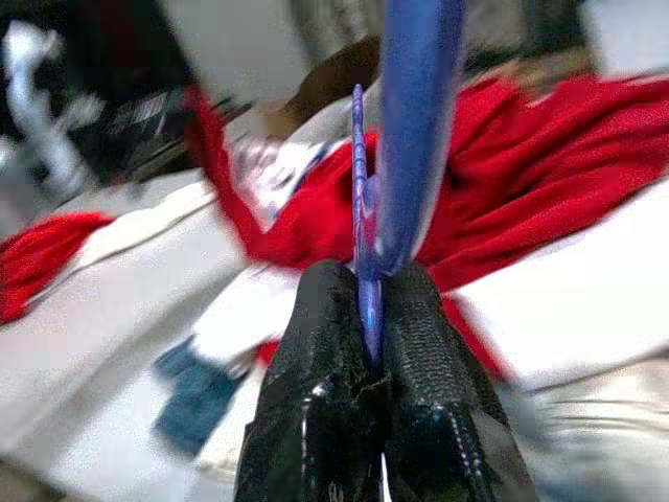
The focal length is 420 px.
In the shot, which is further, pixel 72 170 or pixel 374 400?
pixel 72 170

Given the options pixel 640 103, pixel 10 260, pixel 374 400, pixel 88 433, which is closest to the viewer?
pixel 374 400

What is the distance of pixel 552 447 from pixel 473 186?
0.494 ft

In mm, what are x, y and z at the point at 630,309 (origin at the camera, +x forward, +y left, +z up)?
(164, -117, -25)

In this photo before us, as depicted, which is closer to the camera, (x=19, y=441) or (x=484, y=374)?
(x=484, y=374)

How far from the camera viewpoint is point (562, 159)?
0.233m

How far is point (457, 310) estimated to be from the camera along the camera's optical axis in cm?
21.6

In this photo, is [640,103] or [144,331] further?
[144,331]

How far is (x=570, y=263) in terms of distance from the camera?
0.194m

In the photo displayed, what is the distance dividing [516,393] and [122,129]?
0.294 m

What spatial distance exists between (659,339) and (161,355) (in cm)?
39.7

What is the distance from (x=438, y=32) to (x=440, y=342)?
4.2 cm

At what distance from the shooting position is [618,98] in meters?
0.237

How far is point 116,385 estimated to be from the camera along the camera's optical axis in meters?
0.405

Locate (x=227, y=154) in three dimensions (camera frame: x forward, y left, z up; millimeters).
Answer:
(359, 92, 79)

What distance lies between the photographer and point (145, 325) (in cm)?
48.8

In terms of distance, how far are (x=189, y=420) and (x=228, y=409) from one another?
0.151ft

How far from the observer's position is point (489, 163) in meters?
0.258

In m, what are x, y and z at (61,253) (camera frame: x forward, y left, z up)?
(0.750, 0.492, -0.014)

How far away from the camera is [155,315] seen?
501 millimetres

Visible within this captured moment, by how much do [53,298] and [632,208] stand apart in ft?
2.614

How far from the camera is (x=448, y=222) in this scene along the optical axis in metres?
0.253

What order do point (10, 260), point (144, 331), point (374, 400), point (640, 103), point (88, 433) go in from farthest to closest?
point (10, 260), point (144, 331), point (88, 433), point (640, 103), point (374, 400)
